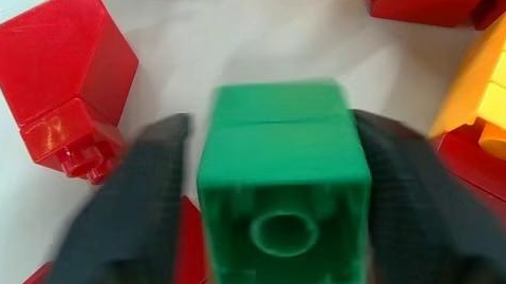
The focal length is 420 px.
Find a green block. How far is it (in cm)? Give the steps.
Location: (282, 192)
Opposite edges: (198, 187), (370, 187)
Size in the image = 370 − 198 = 172 px
Real size ≈ 3.0 cm
Distance = focal length × real size / size in the image = 420 × 3.0 / 172 = 7.3 cm
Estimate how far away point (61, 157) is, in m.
0.095
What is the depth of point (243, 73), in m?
0.131
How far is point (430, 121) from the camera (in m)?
0.123
